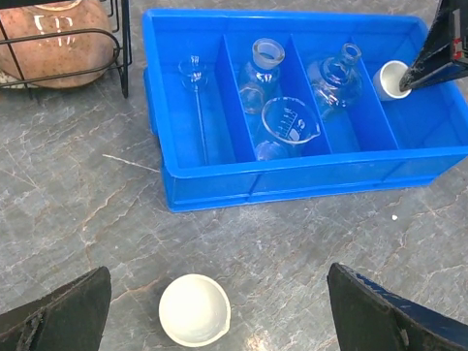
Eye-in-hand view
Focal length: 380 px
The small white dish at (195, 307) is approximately 0.064 meters in width.
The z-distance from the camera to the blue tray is 0.473 meters.
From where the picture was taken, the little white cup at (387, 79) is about 0.452 meters away.
